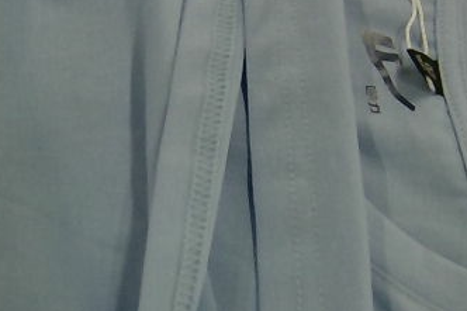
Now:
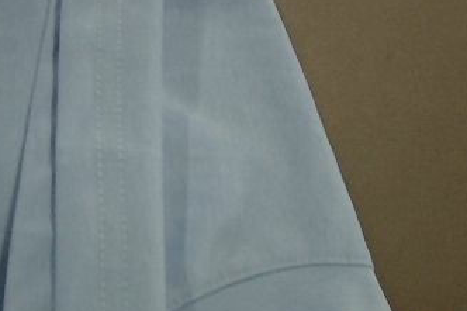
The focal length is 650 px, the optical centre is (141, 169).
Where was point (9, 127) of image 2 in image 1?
out of view
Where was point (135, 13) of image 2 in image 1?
out of view
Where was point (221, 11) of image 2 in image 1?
out of view
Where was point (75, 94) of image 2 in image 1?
out of view
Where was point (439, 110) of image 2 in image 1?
out of view
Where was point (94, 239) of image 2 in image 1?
out of view
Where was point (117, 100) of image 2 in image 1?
out of view
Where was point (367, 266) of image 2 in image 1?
out of view
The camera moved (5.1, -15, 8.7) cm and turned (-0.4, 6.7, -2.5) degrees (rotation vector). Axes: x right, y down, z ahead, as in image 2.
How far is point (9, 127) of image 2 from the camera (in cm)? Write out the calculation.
Match in image 1: out of view, so can't triangulate
Estimated depth ≈ 20.5 cm
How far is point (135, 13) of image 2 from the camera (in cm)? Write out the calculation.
Match in image 1: out of view, so can't triangulate
Estimated depth ≈ 22.4 cm
